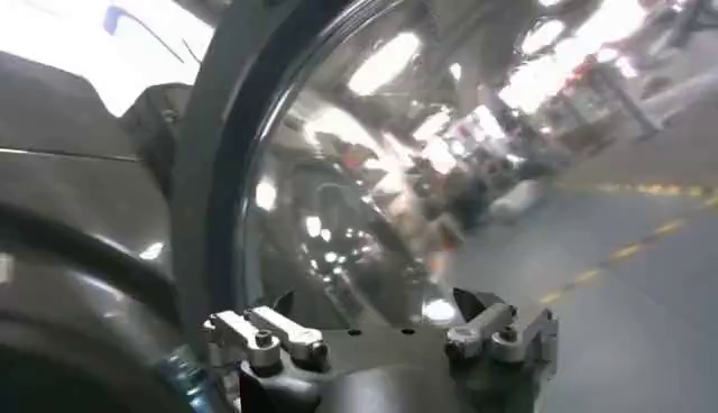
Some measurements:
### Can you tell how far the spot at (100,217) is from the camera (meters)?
0.367 meters

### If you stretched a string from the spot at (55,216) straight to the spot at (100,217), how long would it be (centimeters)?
4.0 centimeters

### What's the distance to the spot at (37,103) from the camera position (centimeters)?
38.3 centimeters

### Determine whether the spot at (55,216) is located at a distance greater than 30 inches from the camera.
no

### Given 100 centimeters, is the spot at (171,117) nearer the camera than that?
yes

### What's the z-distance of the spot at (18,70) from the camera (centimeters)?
39.0 centimeters

